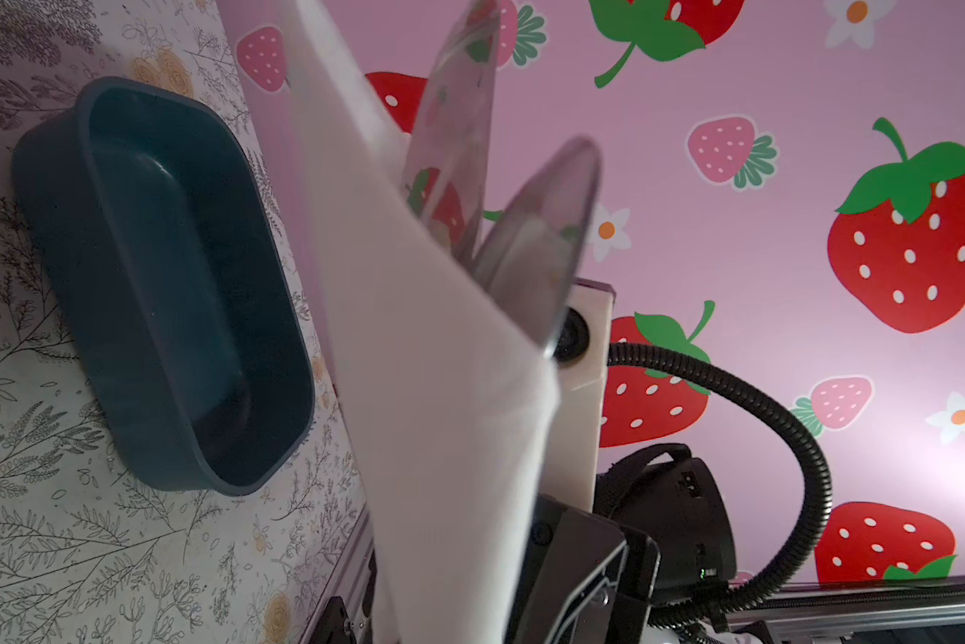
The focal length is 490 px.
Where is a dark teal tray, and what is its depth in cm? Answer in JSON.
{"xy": [134, 177], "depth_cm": 35.5}
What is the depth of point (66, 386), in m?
0.282
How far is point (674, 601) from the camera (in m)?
0.236
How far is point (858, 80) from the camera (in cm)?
50.4
